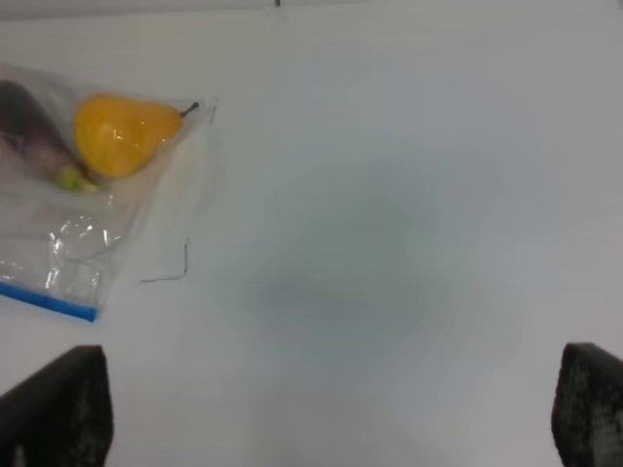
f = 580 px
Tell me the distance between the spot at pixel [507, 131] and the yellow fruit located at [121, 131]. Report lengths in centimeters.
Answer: 33.6 centimeters
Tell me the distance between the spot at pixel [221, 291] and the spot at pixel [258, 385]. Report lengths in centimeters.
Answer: 8.6 centimeters
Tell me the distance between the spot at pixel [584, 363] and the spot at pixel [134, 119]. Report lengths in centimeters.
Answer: 46.3 centimeters
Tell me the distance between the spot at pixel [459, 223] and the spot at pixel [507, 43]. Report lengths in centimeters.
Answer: 24.7 centimeters
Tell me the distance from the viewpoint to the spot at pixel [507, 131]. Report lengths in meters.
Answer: 0.523 meters
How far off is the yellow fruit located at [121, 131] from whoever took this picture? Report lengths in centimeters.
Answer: 50.0 centimeters
